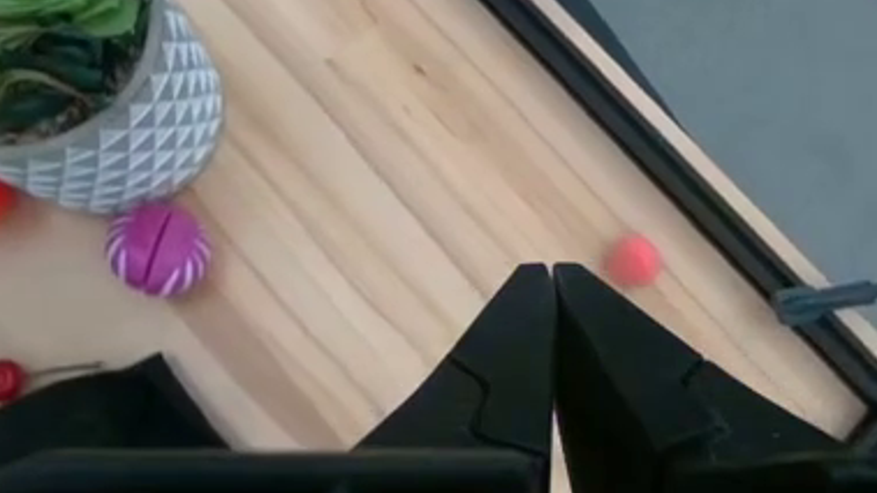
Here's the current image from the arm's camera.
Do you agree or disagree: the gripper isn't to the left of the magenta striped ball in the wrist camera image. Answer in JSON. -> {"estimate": "agree"}
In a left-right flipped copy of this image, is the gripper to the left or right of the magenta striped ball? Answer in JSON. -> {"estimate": "left"}
